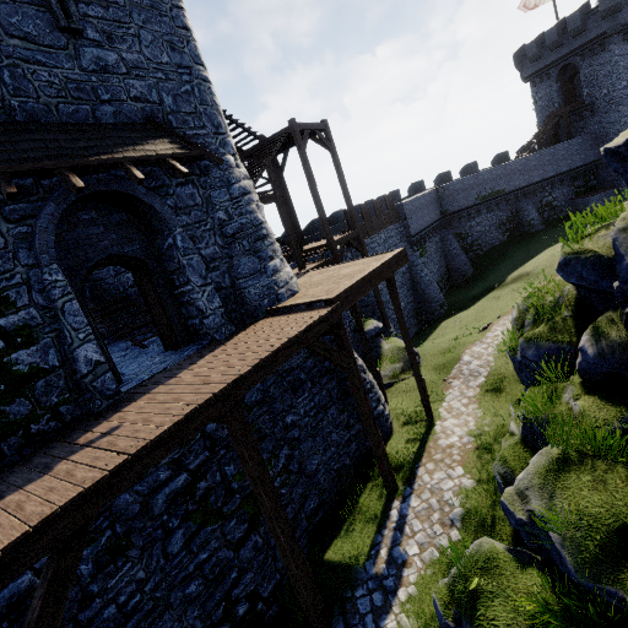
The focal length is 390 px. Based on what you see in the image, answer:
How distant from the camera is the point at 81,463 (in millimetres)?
5614

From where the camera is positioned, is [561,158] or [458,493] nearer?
[458,493]

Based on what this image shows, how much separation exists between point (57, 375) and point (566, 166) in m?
43.9

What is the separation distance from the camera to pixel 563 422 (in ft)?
22.6

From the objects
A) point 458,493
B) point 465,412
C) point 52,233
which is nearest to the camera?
point 52,233

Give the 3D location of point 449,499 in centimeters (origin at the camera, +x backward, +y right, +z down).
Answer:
(-1008, 342, 469)

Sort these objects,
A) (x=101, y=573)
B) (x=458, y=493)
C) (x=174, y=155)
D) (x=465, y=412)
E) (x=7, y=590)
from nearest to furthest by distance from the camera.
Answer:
(x=7, y=590), (x=101, y=573), (x=174, y=155), (x=458, y=493), (x=465, y=412)

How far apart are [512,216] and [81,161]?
38.6 meters

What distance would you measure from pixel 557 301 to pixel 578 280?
4.96 ft

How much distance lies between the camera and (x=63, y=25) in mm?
8041

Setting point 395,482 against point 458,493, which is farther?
point 395,482

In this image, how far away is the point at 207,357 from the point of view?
895cm

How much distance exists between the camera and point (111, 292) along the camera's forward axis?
15.5 m

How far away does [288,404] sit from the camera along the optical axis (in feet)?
37.0

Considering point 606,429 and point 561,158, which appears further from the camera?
point 561,158

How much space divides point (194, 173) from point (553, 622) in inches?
447

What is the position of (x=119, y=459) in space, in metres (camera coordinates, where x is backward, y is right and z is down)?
(-5.30, -2.65, 1.97)

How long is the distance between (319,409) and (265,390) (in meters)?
1.99

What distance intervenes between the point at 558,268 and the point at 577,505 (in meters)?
5.89

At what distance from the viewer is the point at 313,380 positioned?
12172 millimetres

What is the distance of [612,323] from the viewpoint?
7.89m

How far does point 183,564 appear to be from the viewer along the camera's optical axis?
7952 millimetres

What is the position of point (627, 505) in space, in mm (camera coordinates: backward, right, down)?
(-5507, 4281, 2620)
